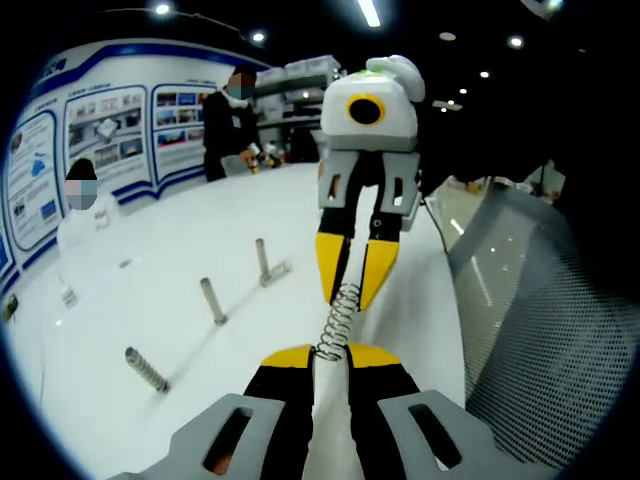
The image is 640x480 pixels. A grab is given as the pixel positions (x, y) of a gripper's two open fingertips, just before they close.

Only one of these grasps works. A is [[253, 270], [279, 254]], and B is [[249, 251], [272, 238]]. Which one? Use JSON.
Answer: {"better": "A", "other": "misses"}

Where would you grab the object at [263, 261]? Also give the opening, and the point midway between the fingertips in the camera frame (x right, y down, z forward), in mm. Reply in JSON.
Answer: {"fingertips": [[251, 269], [278, 254]], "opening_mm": 49, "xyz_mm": [-78, 22, 273]}

